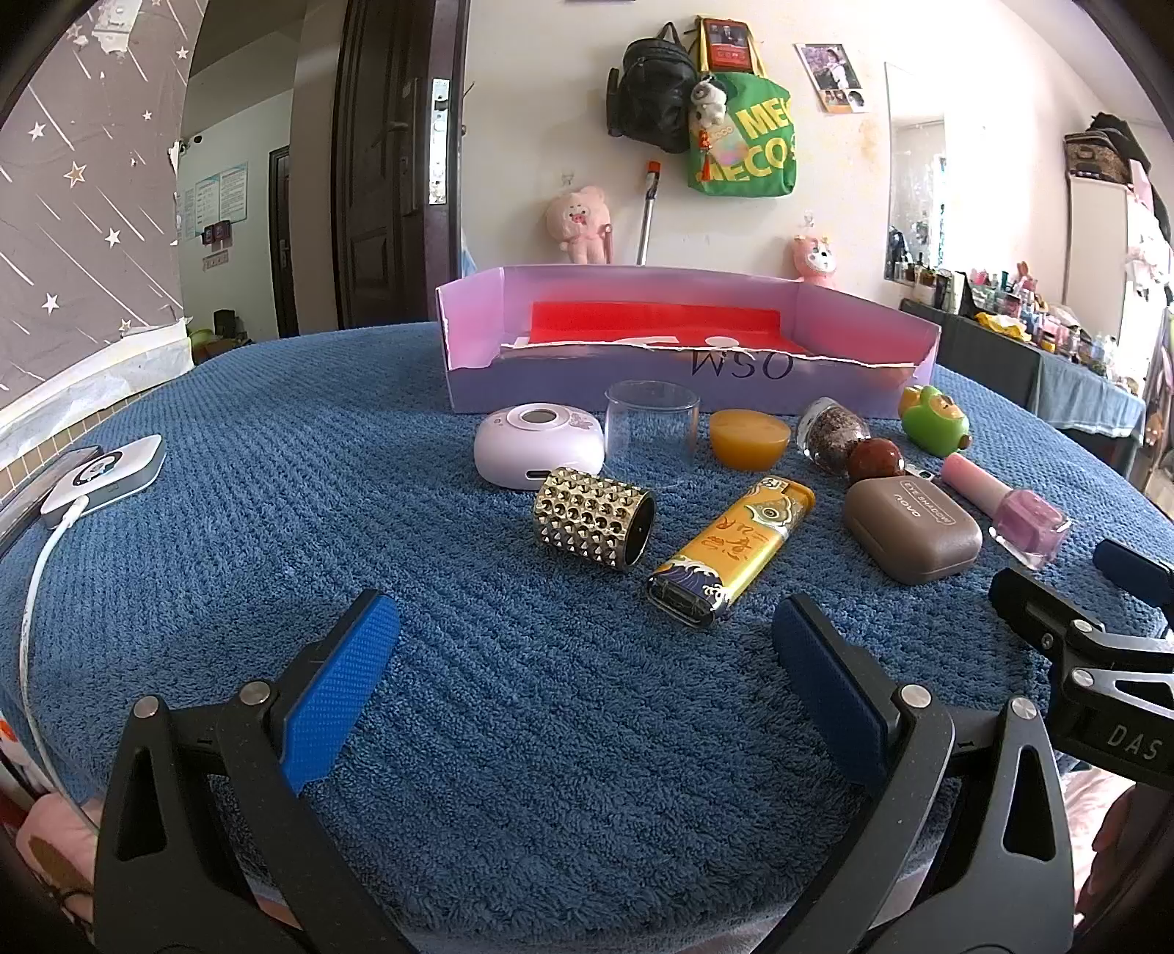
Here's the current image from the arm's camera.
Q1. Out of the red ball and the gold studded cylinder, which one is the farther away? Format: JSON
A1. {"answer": "red ball"}

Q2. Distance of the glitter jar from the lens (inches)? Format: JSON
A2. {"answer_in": 7.0}

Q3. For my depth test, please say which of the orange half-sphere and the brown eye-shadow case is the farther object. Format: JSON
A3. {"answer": "orange half-sphere"}

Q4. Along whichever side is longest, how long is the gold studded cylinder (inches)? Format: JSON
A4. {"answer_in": 1.4}

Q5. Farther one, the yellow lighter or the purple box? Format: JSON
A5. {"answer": "purple box"}

